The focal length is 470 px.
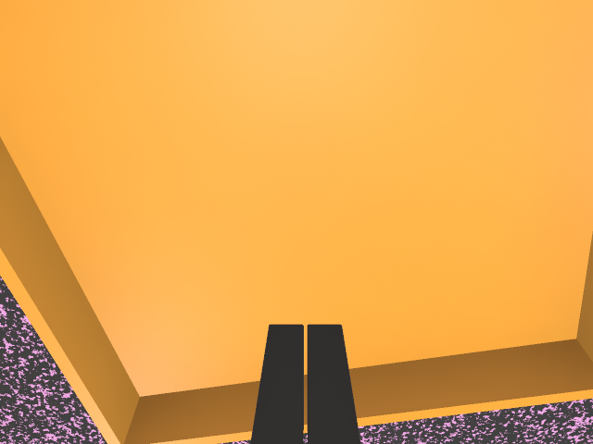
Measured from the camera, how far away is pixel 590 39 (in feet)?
0.50

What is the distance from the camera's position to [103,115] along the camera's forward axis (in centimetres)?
16.6

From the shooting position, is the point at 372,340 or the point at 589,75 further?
the point at 372,340

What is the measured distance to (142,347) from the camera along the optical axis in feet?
0.73

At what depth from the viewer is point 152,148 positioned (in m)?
0.17

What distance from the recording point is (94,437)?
0.26 meters

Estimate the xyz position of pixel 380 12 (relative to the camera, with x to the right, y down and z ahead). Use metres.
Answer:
(0.026, -0.066, 0.149)

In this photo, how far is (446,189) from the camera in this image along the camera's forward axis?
7.12 inches

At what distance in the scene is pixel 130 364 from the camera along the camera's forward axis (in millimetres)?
229

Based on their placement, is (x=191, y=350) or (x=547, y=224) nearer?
(x=547, y=224)

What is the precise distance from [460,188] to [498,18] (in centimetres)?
6.0

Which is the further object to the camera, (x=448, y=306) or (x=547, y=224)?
(x=448, y=306)

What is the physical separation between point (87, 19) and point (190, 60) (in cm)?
3.4

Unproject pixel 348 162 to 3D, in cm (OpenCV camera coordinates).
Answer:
(1.9, -2.2, 17.5)

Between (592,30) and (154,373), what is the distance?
229 mm

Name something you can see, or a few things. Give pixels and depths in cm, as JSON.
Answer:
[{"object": "tray", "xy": [299, 201], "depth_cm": 18.4}]

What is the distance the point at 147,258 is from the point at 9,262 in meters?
0.05

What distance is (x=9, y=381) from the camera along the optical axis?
24.0 cm
